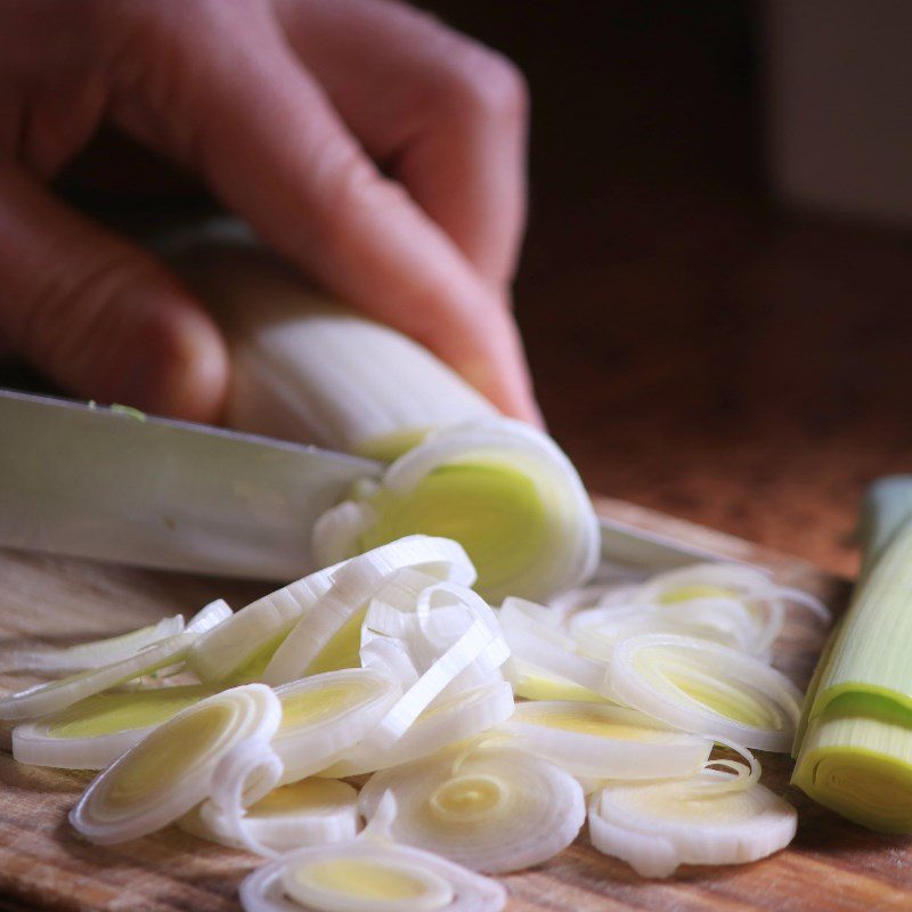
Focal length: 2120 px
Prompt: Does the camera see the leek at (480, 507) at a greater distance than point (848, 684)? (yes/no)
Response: yes

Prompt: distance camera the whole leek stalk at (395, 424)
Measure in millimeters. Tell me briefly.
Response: About 289 millimetres from the camera.

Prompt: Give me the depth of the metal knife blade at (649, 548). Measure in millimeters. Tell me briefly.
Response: About 296 millimetres from the camera.

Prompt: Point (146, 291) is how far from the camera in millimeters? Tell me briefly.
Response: 307 millimetres from the camera.

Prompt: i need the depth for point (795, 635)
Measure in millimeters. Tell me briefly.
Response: 285 millimetres, roughly.

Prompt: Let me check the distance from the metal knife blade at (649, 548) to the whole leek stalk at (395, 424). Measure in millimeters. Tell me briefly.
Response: Around 40 millimetres, point to point.

